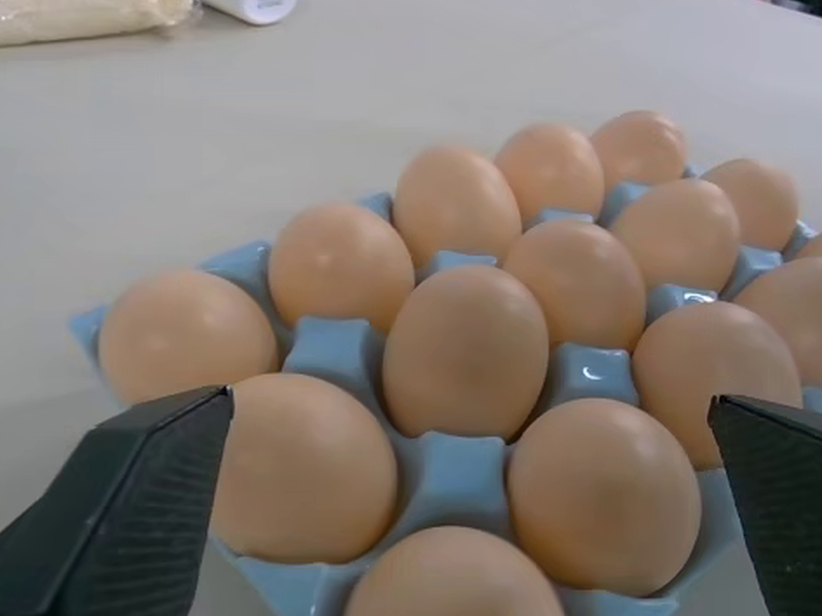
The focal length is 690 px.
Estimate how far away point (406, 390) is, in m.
0.15
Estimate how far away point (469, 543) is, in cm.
12.0
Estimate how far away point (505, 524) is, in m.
0.14
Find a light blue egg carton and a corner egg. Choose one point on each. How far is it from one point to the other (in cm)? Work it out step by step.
Light blue egg carton: pixel (453, 475), depth ~ 14.0 cm
Corner egg: pixel (183, 331), depth ~ 14.9 cm
Offset in the image plane ~ 6.5 cm
Depth offset = 14.9 - 14.0 = 0.9 cm
Straight-line distance = sqrt(offset in the image plane**2 + depth offset**2) = sqrt(6.5**2 + 0.9**2) = 6.6 cm
